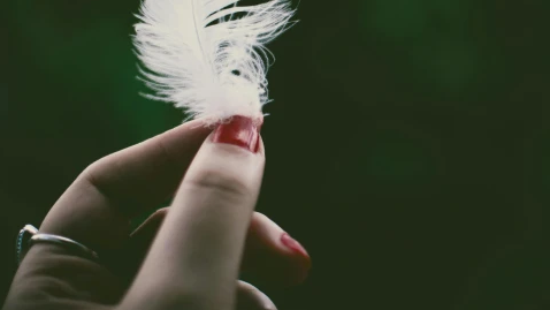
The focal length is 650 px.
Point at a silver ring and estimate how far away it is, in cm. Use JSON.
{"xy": [48, 237], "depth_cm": 15.2}
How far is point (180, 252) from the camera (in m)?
0.124
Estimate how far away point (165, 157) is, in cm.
17.5
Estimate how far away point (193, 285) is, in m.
0.121
